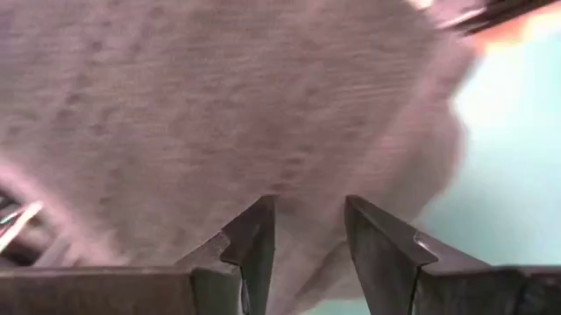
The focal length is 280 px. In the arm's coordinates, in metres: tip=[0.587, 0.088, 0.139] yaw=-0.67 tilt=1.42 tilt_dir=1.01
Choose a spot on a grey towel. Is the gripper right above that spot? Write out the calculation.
Grey towel: pixel (191, 105)
Where the gripper would land: (323, 225)
Gap right in the image ≈ -0.020 m
Gap up in the image ≈ 0.029 m
Image right, in the arm's axes = (cos(yaw), sin(yaw)) = (cos(-0.67), sin(-0.67)) = (0.784, -0.621)
Image up, in the arm's axes = (-sin(yaw), cos(yaw)) = (0.621, 0.784)
Move = gap right × image right + gap up × image up = -0.020 × (0.784, -0.621) + 0.029 × (0.621, 0.784) = (0.002, 0.035) m
Target = tip + move = (0.587, 0.088) + (0.002, 0.035) = (0.589, 0.123) m
Distance to move = √(0.002² + 0.035²) = 0.035 m
Lined up (within 0.02 m)? 0.035 ≥ 0.02, so no
